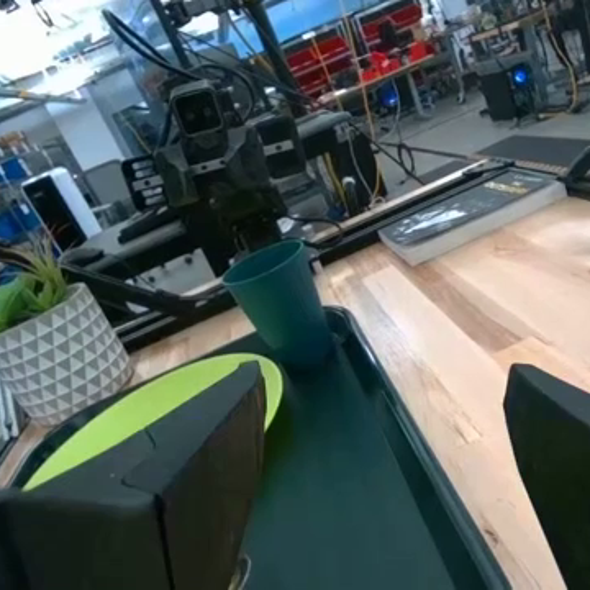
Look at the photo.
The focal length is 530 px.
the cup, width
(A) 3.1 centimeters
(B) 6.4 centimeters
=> (B)
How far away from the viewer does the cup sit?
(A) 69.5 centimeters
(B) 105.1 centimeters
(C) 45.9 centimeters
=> (C)
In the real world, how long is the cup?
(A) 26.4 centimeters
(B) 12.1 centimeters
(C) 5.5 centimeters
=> (B)
